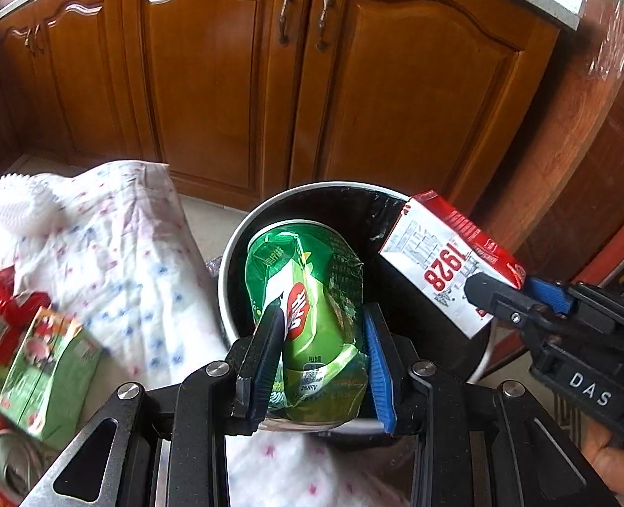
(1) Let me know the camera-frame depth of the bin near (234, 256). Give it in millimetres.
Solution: 200 millimetres
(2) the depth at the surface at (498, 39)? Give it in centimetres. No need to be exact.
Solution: 35 centimetres
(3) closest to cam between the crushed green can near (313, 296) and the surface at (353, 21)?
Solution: the crushed green can near (313, 296)
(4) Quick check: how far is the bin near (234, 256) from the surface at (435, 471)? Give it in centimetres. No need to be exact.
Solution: 18 centimetres
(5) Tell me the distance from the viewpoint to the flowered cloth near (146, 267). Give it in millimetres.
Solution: 207 millimetres
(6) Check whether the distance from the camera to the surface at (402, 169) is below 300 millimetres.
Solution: no
